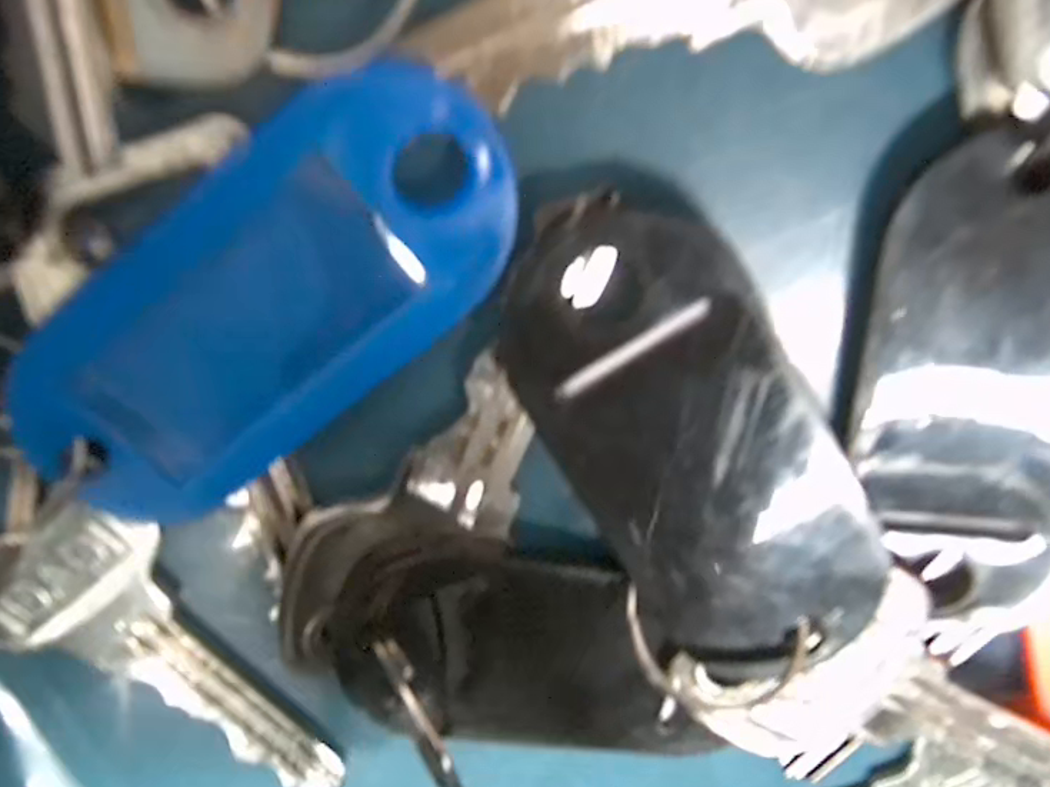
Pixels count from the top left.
For a two-finger grasp, how wide is the black-tagged key at pixel (676, 416)? A rough figure will do. Reply in plain English.
Roughly 2 cm.
depth from camera for the black-tagged key at pixel (676, 416)
A rough figure will do. Reply in plain English.
Close to 8 cm.
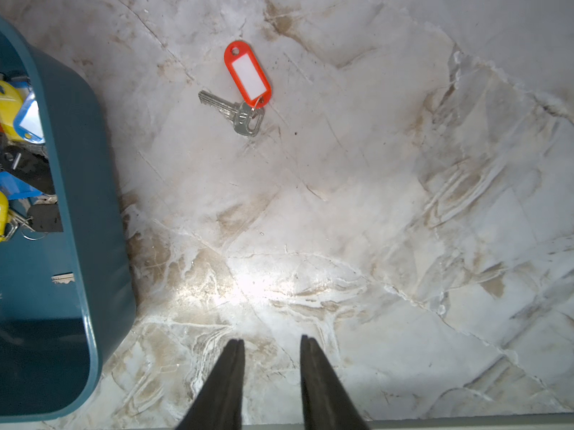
For a two-finger grasp, how wide is the red-tagged key at pixel (243, 66)? A rough figure will do. Reply in plain English.
Roughly 2 cm.
depth from camera for the yellow tag at pixel (4, 96)
A rough figure will do. Reply in plain English.
Close to 18 cm.
